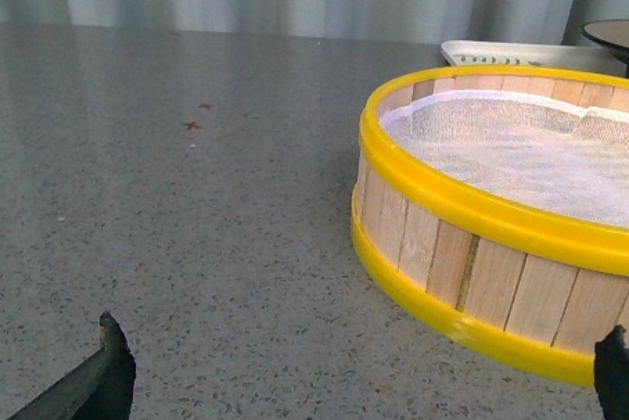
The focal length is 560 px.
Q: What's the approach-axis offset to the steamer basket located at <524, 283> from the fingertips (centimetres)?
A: 9.0 cm or so.
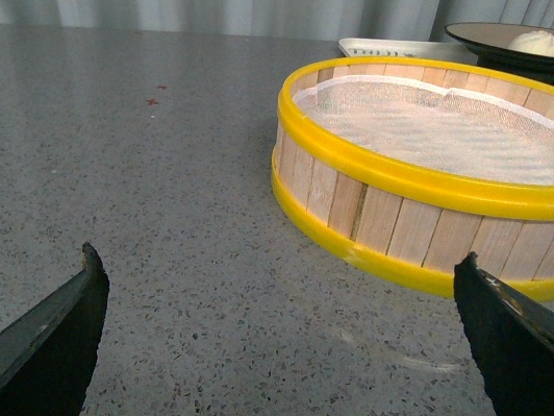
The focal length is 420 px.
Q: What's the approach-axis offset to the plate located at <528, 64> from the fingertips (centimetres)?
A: 34.1 cm or so.
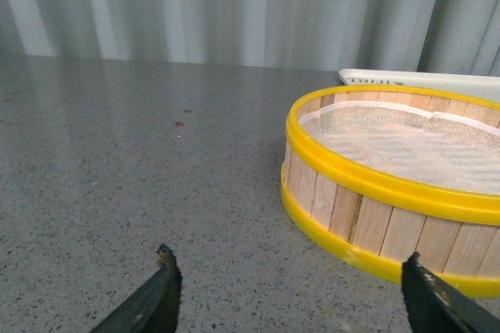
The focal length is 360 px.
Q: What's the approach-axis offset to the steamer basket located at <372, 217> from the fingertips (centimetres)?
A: 9.6 cm or so.
